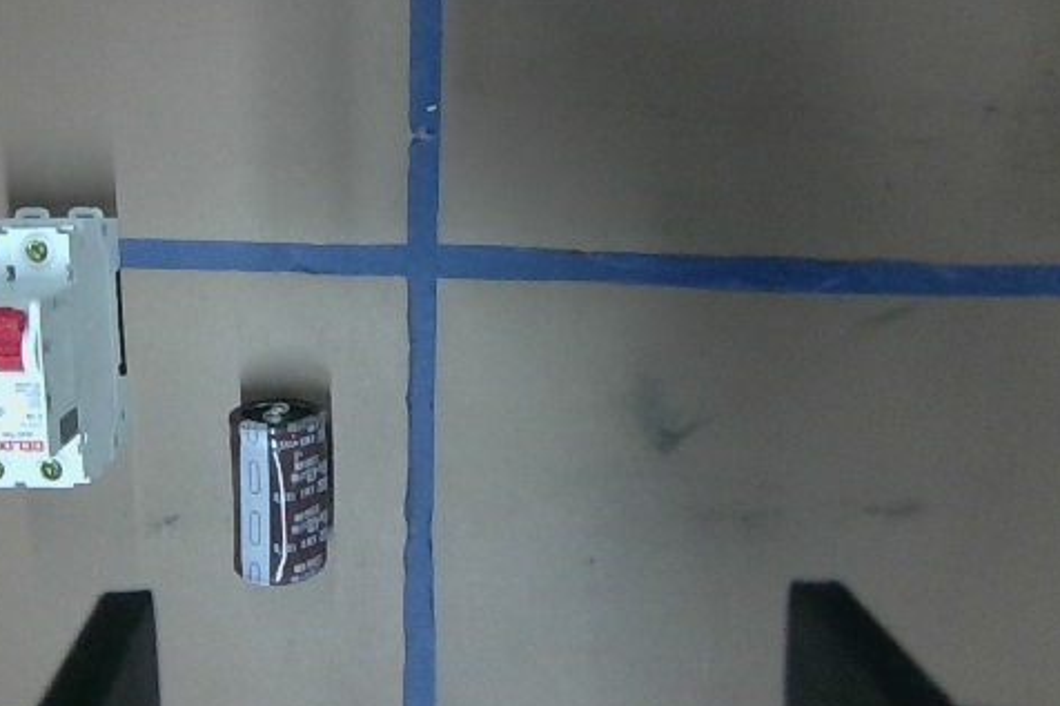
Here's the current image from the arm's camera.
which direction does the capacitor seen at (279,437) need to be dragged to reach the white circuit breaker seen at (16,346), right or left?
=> Left
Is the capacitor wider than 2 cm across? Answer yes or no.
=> Yes
